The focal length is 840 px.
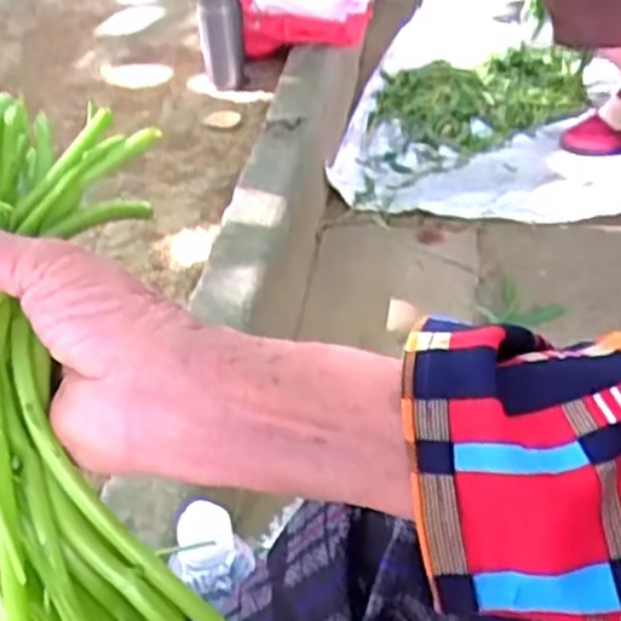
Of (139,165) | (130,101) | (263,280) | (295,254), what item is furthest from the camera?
(130,101)

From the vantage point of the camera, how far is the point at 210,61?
1.424 metres

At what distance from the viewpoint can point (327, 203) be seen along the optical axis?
128.3cm

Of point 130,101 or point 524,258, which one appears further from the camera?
point 130,101

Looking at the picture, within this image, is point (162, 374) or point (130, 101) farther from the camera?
point (130, 101)

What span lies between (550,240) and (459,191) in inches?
6.76

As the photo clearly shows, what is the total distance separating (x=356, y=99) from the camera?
148.4 centimetres

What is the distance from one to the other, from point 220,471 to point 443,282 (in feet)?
3.030

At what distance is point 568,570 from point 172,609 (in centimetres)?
13.2

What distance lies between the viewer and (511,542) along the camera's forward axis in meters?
0.257

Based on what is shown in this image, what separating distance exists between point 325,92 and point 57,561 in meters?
1.218

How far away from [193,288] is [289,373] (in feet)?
2.503

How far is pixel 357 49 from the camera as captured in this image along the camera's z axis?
61.46 inches

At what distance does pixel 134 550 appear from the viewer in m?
0.281

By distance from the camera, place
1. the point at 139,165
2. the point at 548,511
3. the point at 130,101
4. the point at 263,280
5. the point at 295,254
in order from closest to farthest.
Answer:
the point at 548,511 → the point at 263,280 → the point at 295,254 → the point at 139,165 → the point at 130,101

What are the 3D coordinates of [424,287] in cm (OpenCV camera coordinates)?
(15.8, -3.2, 116.3)

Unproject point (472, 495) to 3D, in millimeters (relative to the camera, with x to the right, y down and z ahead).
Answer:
(49, 57, 256)

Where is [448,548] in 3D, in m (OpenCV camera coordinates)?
(0.043, 0.074, 0.261)

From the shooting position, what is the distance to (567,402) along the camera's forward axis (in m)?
0.264

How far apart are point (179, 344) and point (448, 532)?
101mm

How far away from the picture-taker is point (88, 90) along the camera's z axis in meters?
1.515

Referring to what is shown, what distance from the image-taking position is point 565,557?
257mm
